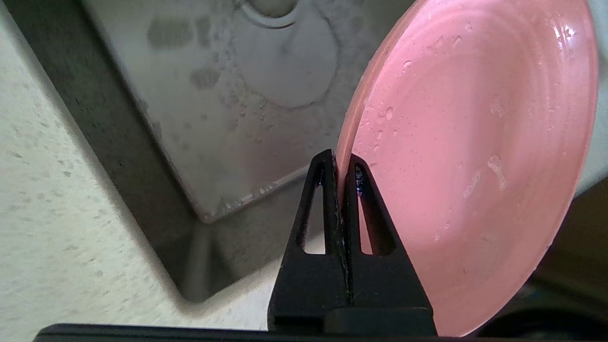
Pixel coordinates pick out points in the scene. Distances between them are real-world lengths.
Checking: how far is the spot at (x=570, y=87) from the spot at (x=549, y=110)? 0.017 meters
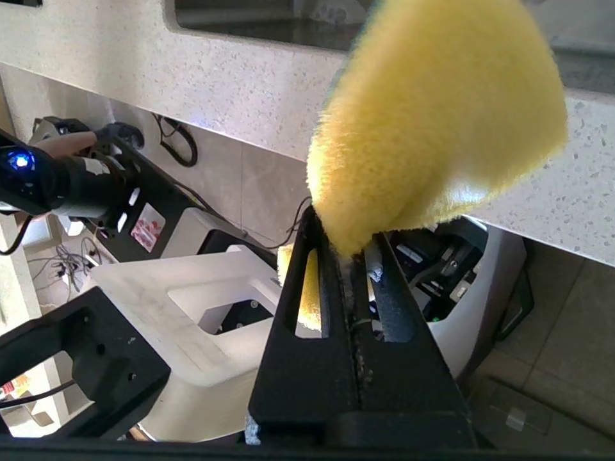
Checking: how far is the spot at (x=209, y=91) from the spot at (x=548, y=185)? 0.336 meters
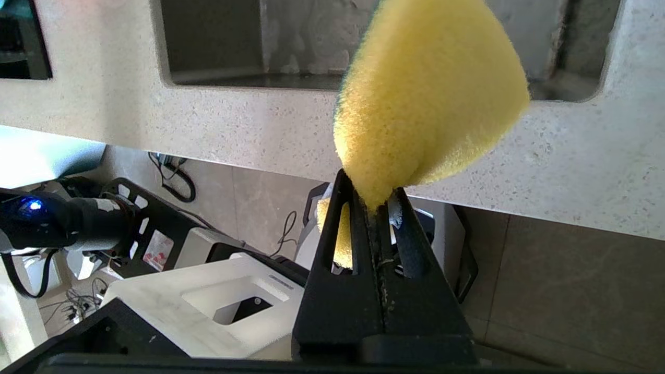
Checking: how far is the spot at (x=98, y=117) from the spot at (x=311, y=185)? 1.019 meters
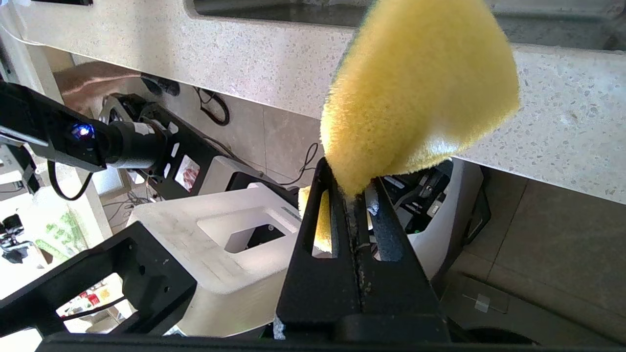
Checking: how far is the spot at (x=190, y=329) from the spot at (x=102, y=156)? 0.378 meters
